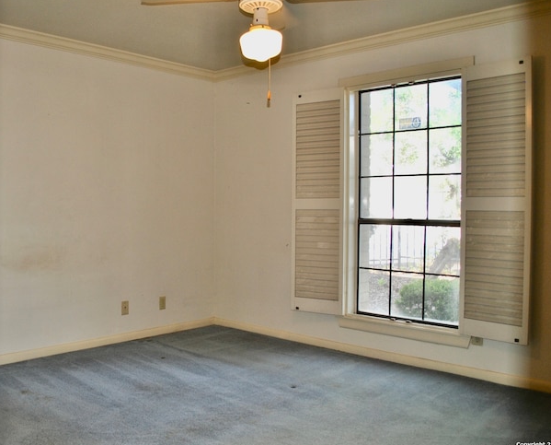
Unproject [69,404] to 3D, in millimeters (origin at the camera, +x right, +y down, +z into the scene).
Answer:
(-1222, 1075, 2979)

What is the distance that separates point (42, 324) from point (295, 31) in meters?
2.97

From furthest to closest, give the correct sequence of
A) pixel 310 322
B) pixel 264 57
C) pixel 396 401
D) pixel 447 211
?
pixel 310 322, pixel 447 211, pixel 396 401, pixel 264 57

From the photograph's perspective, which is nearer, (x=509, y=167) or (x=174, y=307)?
(x=509, y=167)

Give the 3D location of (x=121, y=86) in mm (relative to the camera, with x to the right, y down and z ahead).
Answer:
(-1333, -1182, 4338)

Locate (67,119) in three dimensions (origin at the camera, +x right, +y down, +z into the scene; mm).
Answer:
(-1664, -825, 3997)

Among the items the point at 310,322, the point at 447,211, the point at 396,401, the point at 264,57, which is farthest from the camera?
the point at 310,322

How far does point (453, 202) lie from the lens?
364 centimetres

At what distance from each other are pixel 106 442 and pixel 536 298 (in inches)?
105

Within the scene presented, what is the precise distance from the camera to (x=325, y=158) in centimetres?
413

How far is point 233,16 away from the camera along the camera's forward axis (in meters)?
3.45

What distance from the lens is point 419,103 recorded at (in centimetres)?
378

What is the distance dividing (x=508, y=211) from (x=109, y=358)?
305cm

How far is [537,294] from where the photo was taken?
322 cm

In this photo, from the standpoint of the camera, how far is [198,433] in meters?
2.62

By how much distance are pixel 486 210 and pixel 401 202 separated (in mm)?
712

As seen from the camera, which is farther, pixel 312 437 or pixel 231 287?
pixel 231 287

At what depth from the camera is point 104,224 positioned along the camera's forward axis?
4239 mm

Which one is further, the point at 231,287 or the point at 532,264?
the point at 231,287

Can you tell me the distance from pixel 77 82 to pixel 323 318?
2.80m

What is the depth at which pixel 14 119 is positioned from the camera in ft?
12.2

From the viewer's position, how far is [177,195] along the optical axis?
479 centimetres

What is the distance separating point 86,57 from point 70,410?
274cm
